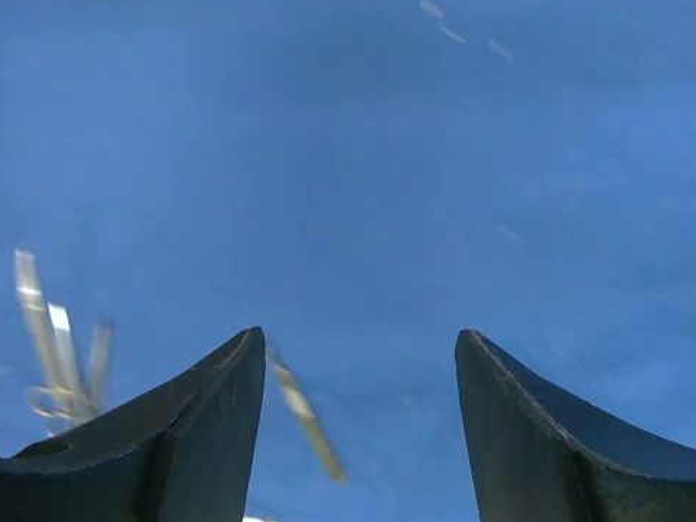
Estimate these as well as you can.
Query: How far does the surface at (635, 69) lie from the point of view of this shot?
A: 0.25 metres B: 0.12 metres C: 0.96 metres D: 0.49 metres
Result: A
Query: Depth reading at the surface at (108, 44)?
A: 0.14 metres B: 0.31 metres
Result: B
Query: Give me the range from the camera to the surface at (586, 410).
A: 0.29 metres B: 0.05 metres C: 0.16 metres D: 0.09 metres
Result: D
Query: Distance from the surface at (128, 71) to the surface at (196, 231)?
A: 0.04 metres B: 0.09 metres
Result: B
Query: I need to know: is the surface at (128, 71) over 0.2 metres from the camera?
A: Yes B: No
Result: A
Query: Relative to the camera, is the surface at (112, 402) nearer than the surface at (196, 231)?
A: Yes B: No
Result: B
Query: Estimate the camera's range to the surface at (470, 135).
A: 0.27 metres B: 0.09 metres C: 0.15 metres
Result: A
